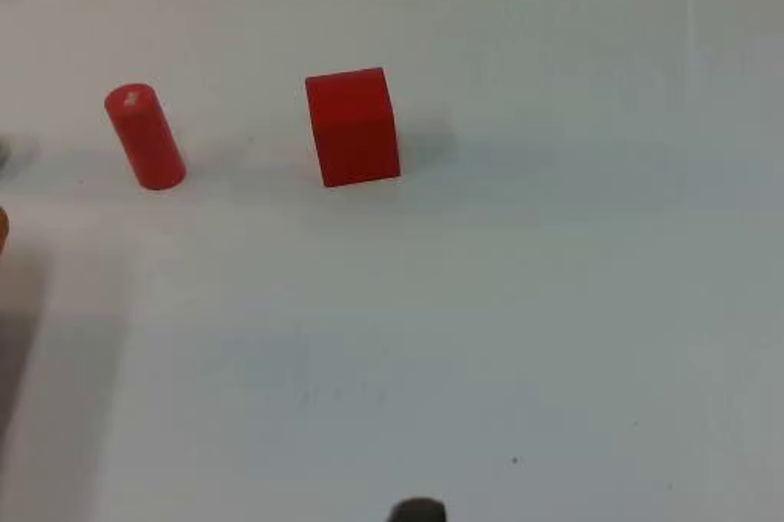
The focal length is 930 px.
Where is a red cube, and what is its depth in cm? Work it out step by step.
Position in the image: (353, 122)
Opposite edges: (345, 73), (362, 181)
Apparent size = sqrt((362 - 345)^2 + (181 - 73)^2) = 109 px
Real size: about 6.4 cm
Depth = focal length * real size / apparent size = 930 * 6.4 / 109 = 54.6 cm
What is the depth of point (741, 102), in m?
0.624
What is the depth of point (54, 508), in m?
0.433
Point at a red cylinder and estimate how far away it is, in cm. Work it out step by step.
Position in the image: (134, 108)
Opposite edges: (124, 86), (168, 186)
Apparent size = sqrt((168 - 124)^2 + (186 - 86)^2) = 109 px
Real size: about 6.4 cm
Depth = focal length * real size / apparent size = 930 * 6.4 / 109 = 54.6 cm
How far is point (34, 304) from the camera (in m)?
0.517
